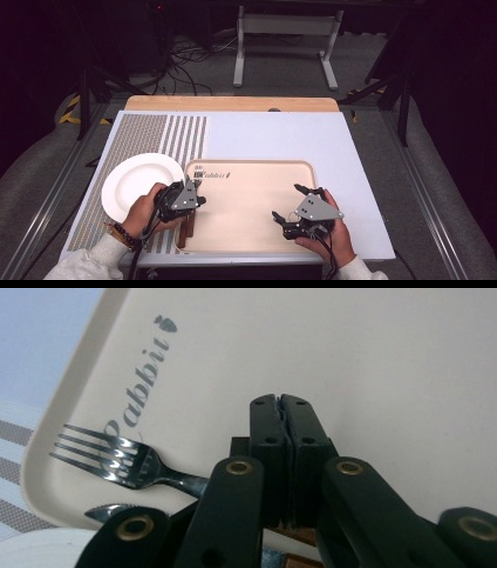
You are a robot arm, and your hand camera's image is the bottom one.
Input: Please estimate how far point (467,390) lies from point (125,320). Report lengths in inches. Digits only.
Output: 7.7
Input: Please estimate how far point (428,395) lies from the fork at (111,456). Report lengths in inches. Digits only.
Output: 6.3
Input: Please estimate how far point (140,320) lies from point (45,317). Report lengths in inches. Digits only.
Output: 3.7
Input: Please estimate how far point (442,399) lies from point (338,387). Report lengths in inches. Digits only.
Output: 1.7
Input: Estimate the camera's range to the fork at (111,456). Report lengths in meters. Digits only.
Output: 0.166
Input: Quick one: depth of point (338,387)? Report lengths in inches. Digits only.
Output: 5.5
